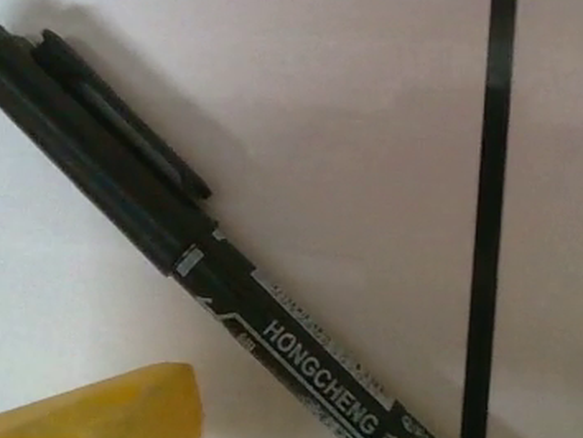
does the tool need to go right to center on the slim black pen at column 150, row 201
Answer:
No.
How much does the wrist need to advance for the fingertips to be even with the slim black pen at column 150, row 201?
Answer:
1.6 centimeters or so.
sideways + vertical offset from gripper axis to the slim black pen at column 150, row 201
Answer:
The gripper should go 3.6 centimeters left and 2.2 centimeters up.
